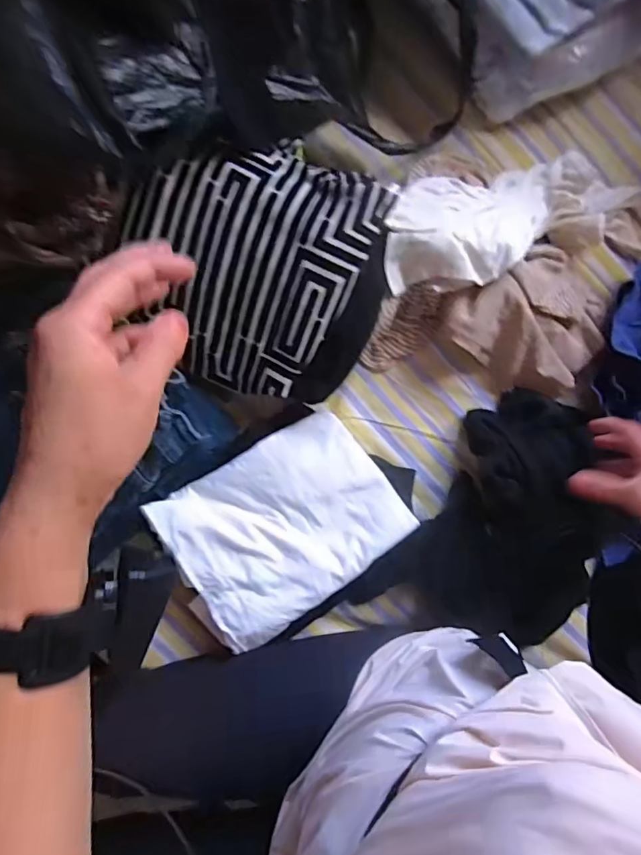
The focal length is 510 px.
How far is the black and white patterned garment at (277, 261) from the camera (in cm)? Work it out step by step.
Opposite edges: (119, 244), (386, 244)
Physical span ≈ 27.1 cm
Span in the image = 386 - 119 = 267 px
Distance from the camera = focal length * physical span / span in the image = 510 * 27.1 / 267 = 51.8 cm
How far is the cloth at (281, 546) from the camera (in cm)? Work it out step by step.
Opposite edges: (195, 614), (401, 497)
Physical span ≈ 26.2 cm
Span in the image = sqrt((401 - 195)^2 + (614 - 497)^2) = 237 px
Distance from the camera = focal length * physical span / span in the image = 510 * 26.2 / 237 = 56.4 cm
